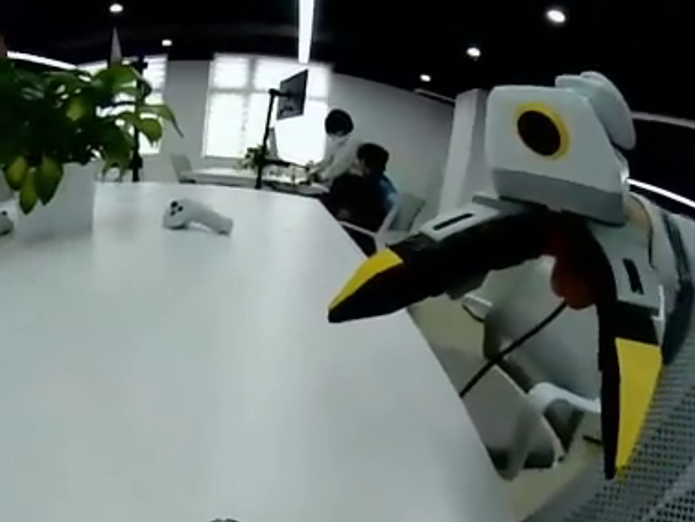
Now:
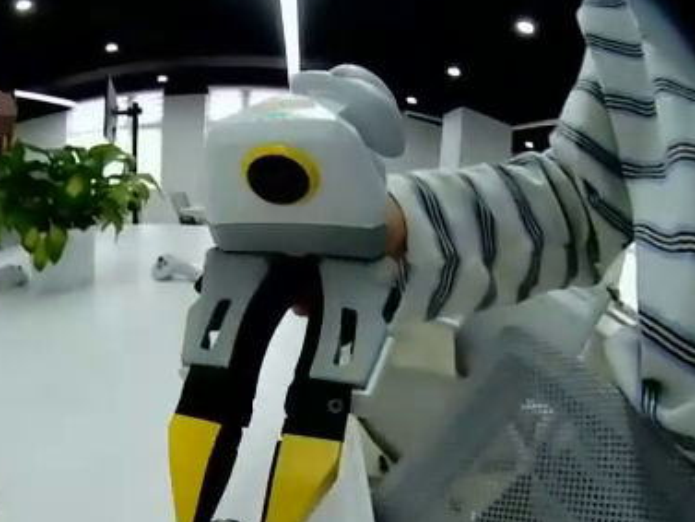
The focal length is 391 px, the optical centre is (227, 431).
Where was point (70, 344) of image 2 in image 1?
[62, 294]
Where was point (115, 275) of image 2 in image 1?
[118, 224]
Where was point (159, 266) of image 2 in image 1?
[172, 212]
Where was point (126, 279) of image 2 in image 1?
[131, 228]
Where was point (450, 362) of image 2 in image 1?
[478, 344]
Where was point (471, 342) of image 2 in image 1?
[503, 323]
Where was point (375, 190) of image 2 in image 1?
moved
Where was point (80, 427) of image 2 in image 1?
[74, 417]
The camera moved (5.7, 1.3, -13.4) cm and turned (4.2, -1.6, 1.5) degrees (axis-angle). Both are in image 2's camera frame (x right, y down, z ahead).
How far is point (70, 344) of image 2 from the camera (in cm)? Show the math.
Same point in image 1: (62, 294)
Lens distortion: too large to triangulate
Depth by eye: about 49.4 cm
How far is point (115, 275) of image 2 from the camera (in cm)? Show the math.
Same point in image 1: (118, 224)
Lens distortion: too large to triangulate
Depth by eye: about 82.9 cm
